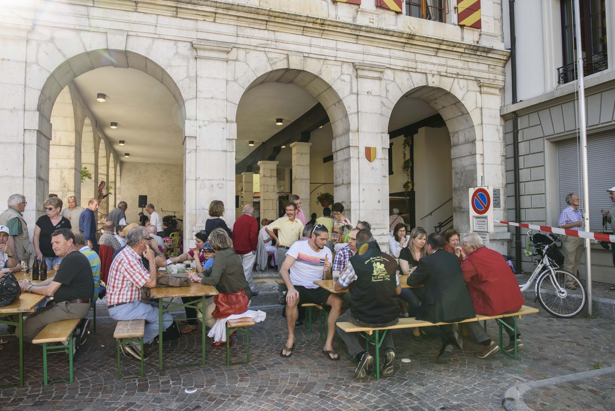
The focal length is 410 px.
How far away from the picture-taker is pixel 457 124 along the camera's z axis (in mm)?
9867

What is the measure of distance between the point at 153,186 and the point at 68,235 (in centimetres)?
1854

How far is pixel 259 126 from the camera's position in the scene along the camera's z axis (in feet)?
45.3

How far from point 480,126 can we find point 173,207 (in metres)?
17.3

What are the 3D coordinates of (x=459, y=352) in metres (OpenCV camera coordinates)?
(1.67, 1.61, 4.46)

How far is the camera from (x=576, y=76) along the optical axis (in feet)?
27.6

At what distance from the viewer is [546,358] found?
4.27 metres

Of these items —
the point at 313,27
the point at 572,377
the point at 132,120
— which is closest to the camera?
the point at 572,377

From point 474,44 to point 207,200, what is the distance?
6.98 metres

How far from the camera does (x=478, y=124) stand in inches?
375

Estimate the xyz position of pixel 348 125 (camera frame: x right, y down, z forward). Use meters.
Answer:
(0.86, -1.67, 8.48)

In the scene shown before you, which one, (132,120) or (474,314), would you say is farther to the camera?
(132,120)

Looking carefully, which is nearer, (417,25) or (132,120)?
(417,25)

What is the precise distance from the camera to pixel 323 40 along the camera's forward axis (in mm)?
8266

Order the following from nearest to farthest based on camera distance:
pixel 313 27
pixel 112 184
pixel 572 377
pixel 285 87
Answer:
pixel 572 377 < pixel 313 27 < pixel 285 87 < pixel 112 184

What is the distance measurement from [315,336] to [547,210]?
649 cm

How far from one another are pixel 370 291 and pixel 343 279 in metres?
0.33

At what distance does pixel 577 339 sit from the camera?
16.1 ft

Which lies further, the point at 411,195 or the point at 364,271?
the point at 411,195

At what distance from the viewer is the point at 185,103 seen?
24.1 feet

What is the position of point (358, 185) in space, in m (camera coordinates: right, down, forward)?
(1.07, -0.41, 8.45)

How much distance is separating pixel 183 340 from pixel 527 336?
422 cm

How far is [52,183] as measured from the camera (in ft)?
29.0
